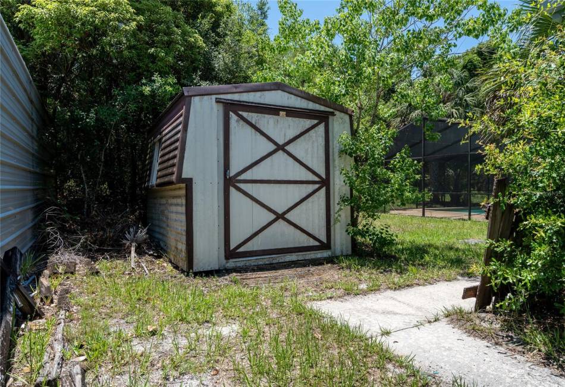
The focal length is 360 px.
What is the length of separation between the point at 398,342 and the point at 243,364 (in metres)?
1.27

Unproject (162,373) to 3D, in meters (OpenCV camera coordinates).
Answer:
(-0.79, 1.18, 2.37)

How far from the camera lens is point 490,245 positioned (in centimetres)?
319

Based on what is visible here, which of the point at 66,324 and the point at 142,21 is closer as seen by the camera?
the point at 66,324

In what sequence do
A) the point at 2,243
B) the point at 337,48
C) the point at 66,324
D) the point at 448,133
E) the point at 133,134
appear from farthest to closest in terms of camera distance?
the point at 448,133, the point at 133,134, the point at 337,48, the point at 2,243, the point at 66,324

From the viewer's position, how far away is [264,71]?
9328 mm

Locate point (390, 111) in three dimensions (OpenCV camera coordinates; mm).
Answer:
(2164, -1639, 7238)

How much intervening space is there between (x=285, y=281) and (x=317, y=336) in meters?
1.85

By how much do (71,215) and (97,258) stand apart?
145 centimetres

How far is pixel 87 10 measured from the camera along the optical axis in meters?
7.72

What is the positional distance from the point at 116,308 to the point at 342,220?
4006 millimetres

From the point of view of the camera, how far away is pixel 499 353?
8.80 ft

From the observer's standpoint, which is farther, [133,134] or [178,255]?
[133,134]

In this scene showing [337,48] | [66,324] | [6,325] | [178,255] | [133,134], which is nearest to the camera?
[6,325]

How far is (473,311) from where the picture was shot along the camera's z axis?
3.49m

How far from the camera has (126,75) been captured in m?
9.28

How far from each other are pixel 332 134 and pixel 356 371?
467cm

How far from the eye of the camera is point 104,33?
329 inches

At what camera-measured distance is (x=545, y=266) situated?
8.84 feet

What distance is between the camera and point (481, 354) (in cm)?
267

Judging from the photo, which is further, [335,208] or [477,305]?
[335,208]

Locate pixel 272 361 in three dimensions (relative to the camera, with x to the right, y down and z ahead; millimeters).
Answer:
(-68, 1166, 2516)

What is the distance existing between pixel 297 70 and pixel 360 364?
7.19 meters
